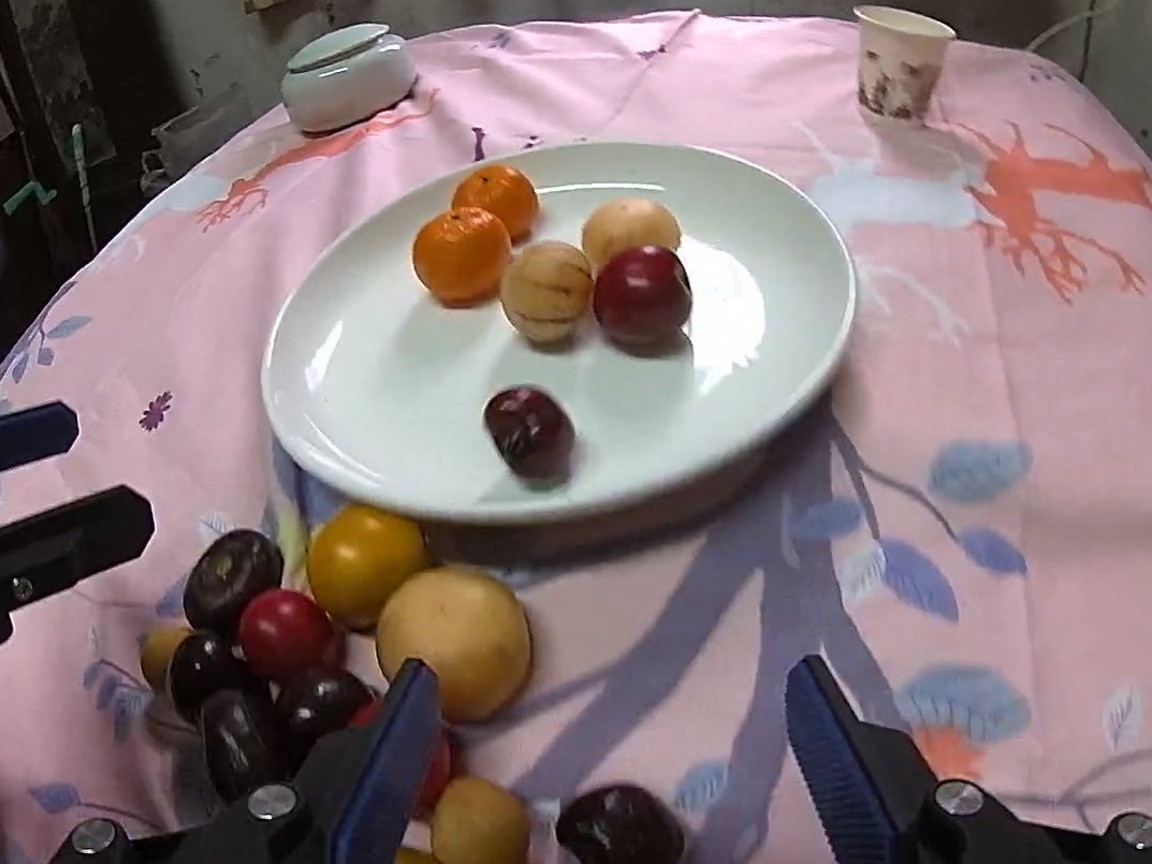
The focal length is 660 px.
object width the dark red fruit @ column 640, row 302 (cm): 4
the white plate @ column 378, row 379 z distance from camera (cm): 28
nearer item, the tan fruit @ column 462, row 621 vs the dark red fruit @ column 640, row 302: tan fruit
